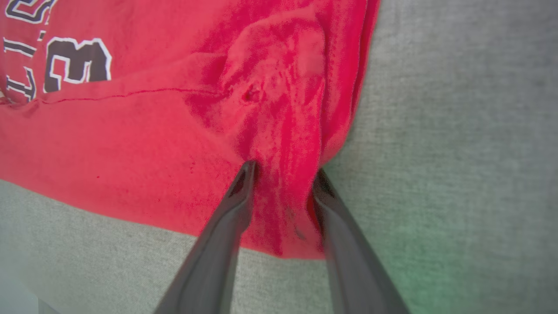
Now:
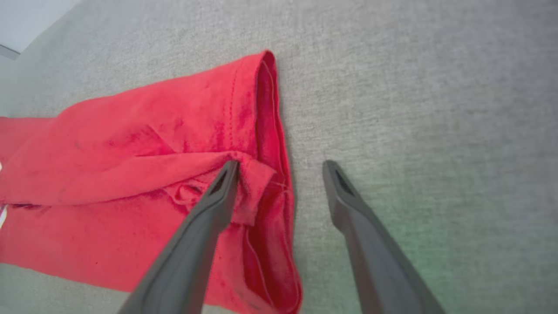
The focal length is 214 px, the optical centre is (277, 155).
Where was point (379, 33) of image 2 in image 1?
[479, 143]
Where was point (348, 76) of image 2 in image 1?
[418, 196]
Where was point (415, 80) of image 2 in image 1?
[504, 229]
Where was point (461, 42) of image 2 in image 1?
out of view
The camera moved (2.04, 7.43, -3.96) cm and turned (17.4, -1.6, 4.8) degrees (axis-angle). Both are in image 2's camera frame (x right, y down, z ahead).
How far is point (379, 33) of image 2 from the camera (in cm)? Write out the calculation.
Same point in image 1: (479, 143)
Lens distortion: too large to triangulate
Estimated depth: about 10.9 cm
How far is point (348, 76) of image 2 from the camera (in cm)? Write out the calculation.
Same point in image 1: (418, 196)
Lens distortion: small
With the camera's turn undone = (418, 196) rotated by (-17.4, 1.6, -4.8) degrees = (449, 257)
Disparity in y = 257 - 76 = 181 px
Pixels from centre = 257 - 155 = 102 px
Depth = (focal length * move down - pixels from centre * move ahead) / disparity = (214 * 7.43 - 102 * (-3.96)) / 181 = (1590.02 - (-403.92)) / 181 = 1993.94 / 181 = 11.0 cm
